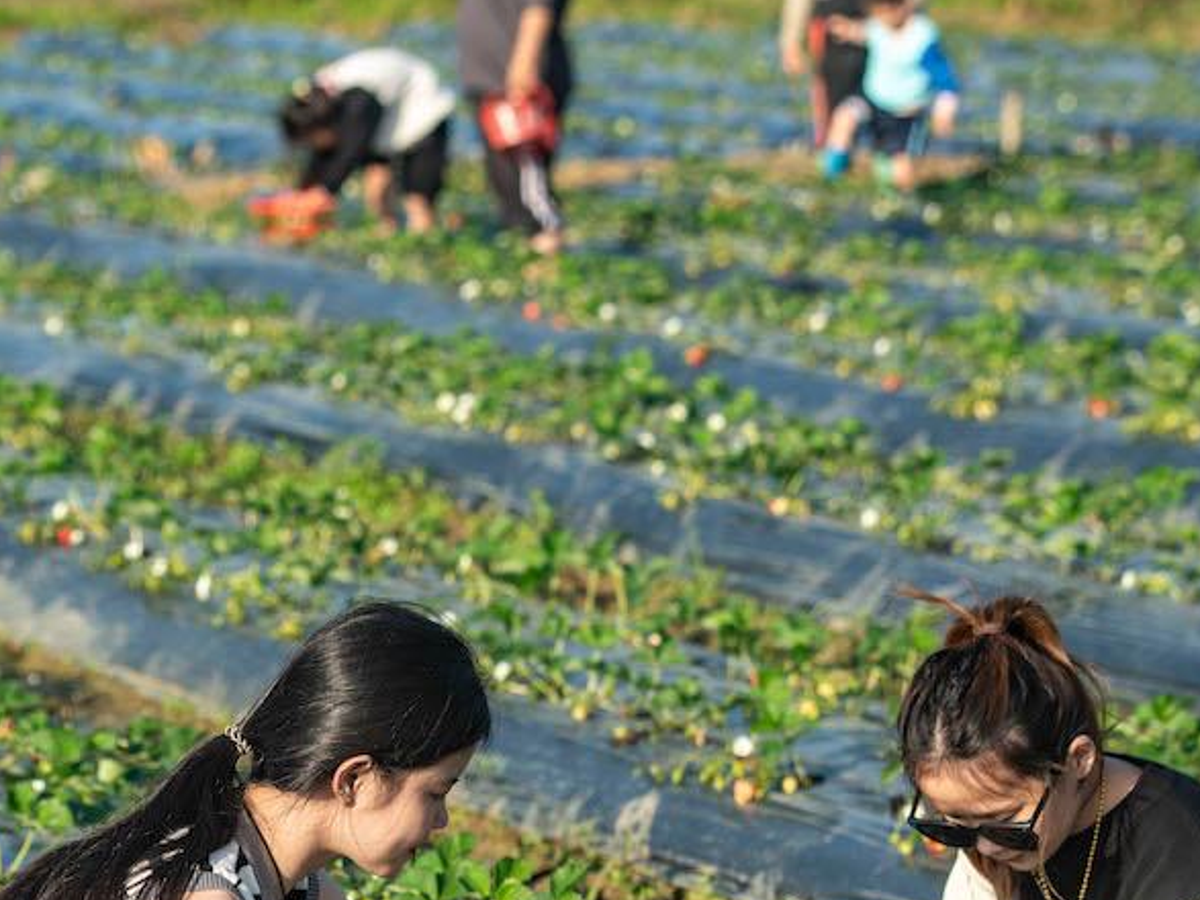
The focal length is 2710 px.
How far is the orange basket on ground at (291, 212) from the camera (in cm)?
1216.4
